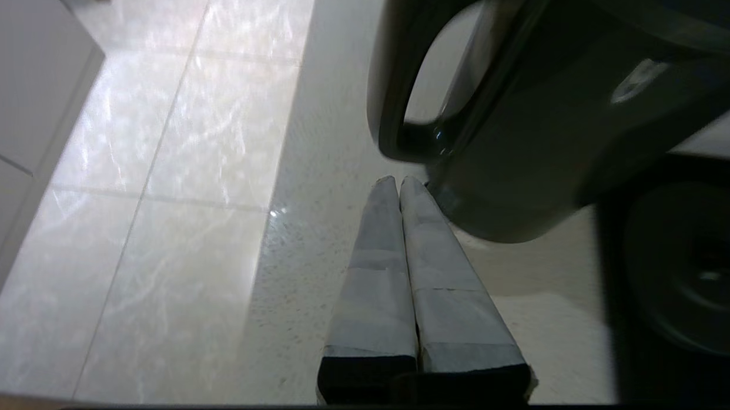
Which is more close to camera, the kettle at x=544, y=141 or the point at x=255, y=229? The kettle at x=544, y=141
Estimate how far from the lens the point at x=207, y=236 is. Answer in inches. 47.2 in
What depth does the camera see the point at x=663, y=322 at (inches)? 11.7 in
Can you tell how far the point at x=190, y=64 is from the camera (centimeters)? 146.6 cm
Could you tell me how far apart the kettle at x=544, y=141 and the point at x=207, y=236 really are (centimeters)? 115.9 cm
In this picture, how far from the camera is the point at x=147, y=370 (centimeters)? 105.3 cm
